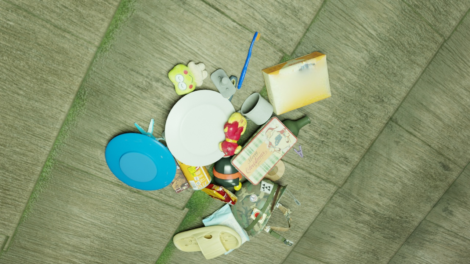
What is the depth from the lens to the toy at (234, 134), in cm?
103.9
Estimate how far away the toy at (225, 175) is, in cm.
112.1
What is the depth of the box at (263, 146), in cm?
106.8
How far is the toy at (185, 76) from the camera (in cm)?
100.0
